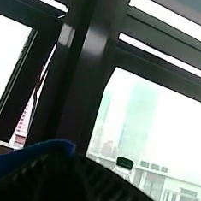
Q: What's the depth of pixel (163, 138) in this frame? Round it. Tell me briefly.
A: Close to 1.04 m.
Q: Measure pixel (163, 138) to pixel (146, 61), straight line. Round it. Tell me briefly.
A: About 0.25 m apart.
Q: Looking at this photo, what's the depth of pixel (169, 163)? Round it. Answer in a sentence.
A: Its depth is about 1.06 m.
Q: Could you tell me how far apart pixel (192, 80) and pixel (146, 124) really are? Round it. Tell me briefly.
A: Roughly 0.17 m.
